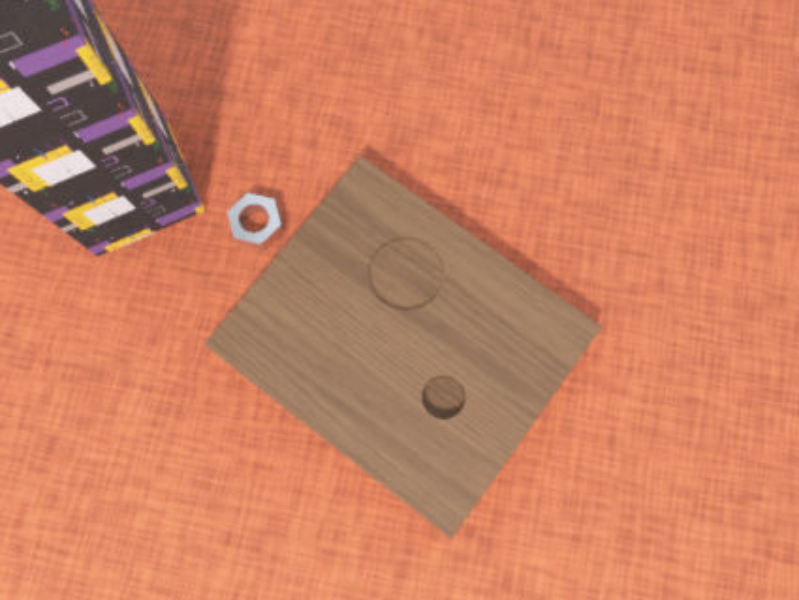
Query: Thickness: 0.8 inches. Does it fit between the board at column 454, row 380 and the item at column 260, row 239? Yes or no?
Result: no
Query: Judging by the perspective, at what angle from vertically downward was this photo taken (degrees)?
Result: 13
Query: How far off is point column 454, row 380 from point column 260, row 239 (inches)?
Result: 4.9
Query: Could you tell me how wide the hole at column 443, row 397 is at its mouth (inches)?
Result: 0.8
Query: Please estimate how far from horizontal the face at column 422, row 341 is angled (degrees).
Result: 0
